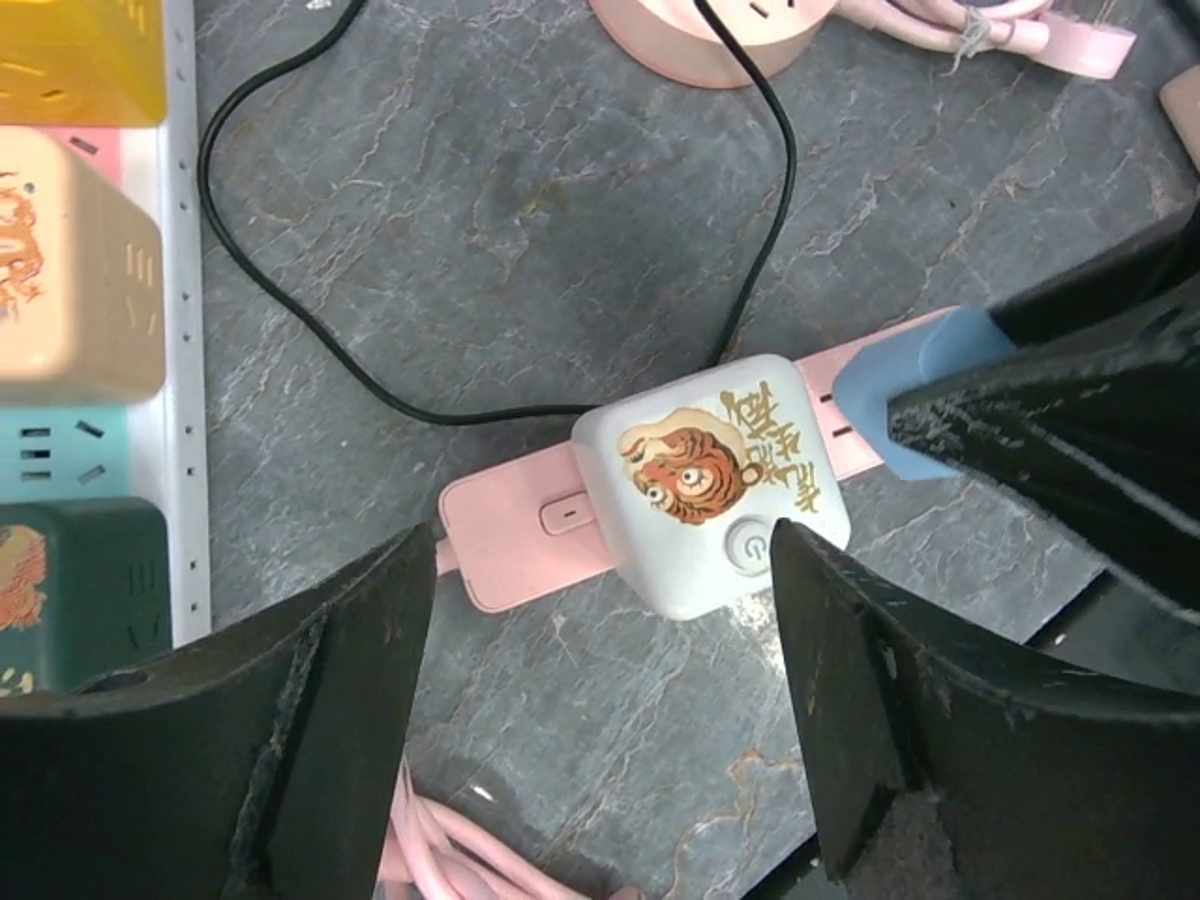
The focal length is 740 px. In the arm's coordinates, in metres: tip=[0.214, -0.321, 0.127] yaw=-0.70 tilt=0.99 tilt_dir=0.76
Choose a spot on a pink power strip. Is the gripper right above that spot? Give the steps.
Pink power strip: at (522, 542)
Going straight down, the gripper lands at: (558, 537)
Gap right in the picture: about -0.012 m
Gap up in the picture: about -0.002 m
Picture right, in the arm's axes = (cos(yaw), sin(yaw)) = (cos(-0.70), sin(-0.70)) = (0.765, -0.644)
Picture up, in the arm's axes = (-sin(yaw), cos(yaw)) = (0.644, 0.765)
Move = gap right * picture right + gap up * picture up = -0.012 * (0.765, -0.644) + (-0.002) * (0.644, 0.765) = (-0.010, 0.006) m
Goal = tip + move = (0.214, -0.321) + (-0.010, 0.006) = (0.204, -0.315) m
Distance to move = sqrt((-0.010)^2 + 0.006^2) = 0.012 m
Lined up (within 0.02 m)? 0.012 < 0.02, so yes
